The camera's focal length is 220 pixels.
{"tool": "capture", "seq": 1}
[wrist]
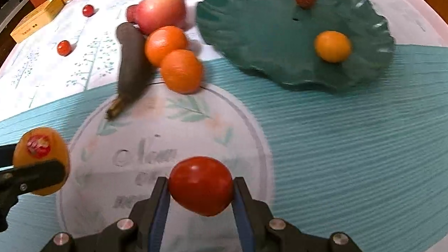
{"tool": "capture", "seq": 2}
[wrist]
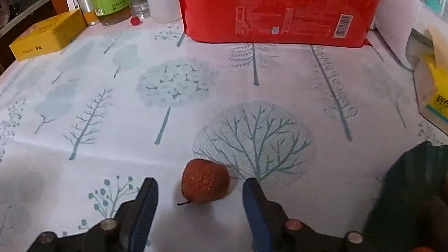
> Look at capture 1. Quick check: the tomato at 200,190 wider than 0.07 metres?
no
